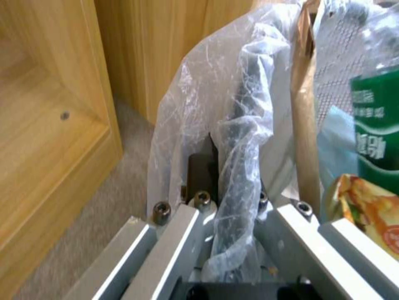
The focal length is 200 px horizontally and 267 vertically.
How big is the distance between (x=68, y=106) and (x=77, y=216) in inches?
6.22

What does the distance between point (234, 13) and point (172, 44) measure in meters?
0.117

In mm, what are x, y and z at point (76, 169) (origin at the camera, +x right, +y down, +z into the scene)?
(-205, 22, 336)

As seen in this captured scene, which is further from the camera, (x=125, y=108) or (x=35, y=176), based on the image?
(x=125, y=108)

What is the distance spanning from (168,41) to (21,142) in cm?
27.6

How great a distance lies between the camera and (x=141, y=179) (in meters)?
0.431

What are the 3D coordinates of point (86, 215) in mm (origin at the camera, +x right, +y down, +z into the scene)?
(-217, 91, 385)

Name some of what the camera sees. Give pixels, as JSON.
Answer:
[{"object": "crinkly plastic bag", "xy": [208, 108]}]

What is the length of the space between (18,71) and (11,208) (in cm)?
23.9

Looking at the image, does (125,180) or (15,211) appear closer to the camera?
(15,211)

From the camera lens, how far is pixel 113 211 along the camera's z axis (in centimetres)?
39.3

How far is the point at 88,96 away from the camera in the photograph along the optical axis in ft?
1.193

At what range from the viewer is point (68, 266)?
342mm

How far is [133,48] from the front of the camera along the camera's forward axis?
391mm

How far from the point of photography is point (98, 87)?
32.9cm

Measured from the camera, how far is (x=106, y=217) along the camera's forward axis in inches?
15.23

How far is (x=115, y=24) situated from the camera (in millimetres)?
387
